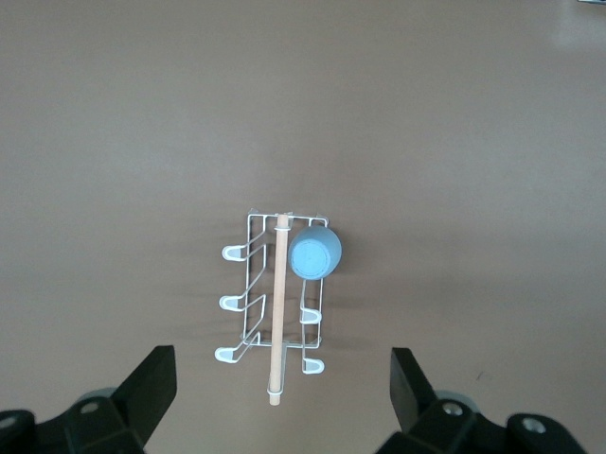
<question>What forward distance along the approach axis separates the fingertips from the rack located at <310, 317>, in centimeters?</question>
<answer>31.2cm</answer>
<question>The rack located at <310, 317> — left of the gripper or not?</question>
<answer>no</answer>
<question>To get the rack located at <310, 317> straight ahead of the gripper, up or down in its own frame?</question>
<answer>down</answer>
